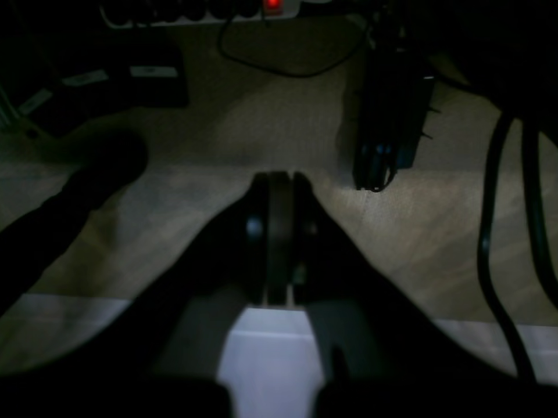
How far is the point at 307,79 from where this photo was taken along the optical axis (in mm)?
608

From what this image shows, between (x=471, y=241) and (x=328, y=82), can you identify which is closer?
(x=328, y=82)

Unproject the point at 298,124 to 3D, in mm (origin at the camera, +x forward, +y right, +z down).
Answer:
(665, 40, -177)

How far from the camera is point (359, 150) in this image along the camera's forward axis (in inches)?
26.06

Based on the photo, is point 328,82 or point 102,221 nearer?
point 328,82

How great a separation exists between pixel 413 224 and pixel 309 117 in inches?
15.95

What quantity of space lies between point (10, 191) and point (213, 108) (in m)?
0.632

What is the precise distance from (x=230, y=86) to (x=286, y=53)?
126mm

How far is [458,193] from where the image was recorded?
76.3cm

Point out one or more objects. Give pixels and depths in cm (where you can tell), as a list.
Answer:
- lit red switch (273, 6)
- wooden floor (243, 134): 68.8 cm

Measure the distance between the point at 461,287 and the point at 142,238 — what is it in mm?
967

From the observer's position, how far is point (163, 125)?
68.9 cm

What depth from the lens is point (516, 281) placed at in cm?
94.3

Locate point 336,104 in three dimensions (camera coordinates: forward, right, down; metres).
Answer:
(0.633, 0.115, -0.208)

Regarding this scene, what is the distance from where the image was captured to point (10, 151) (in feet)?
2.440

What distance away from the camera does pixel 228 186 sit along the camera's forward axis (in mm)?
779

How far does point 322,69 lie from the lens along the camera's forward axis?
596mm

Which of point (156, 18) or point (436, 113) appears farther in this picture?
point (436, 113)
